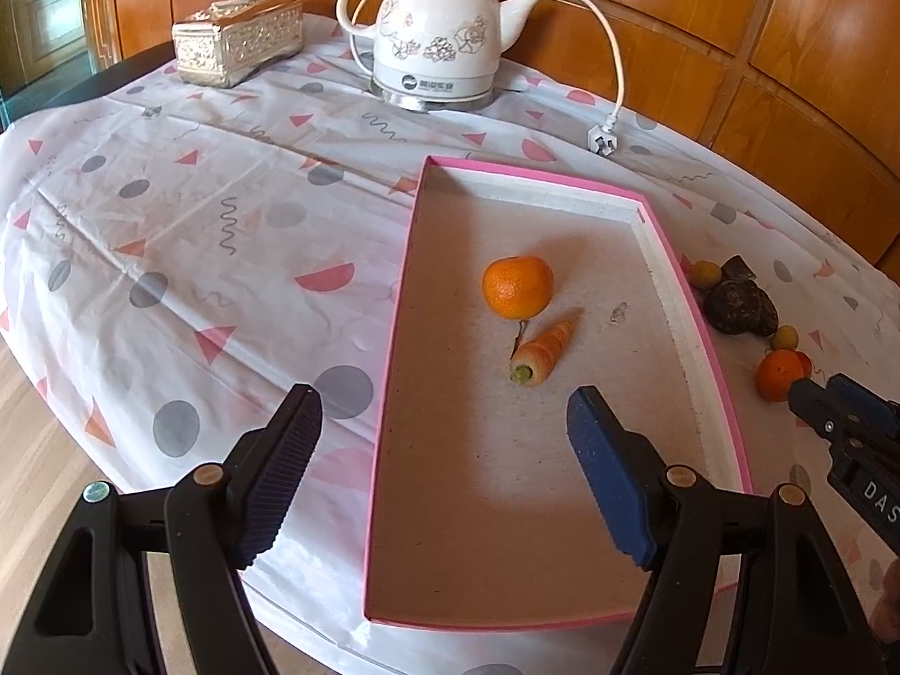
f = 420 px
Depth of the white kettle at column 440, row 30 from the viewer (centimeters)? 37.5 cm
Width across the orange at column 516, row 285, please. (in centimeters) 4.0 cm
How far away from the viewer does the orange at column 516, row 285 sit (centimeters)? 22.3 cm
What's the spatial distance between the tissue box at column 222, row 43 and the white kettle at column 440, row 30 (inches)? 11.0 in
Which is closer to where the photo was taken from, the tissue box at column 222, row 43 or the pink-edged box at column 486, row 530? the pink-edged box
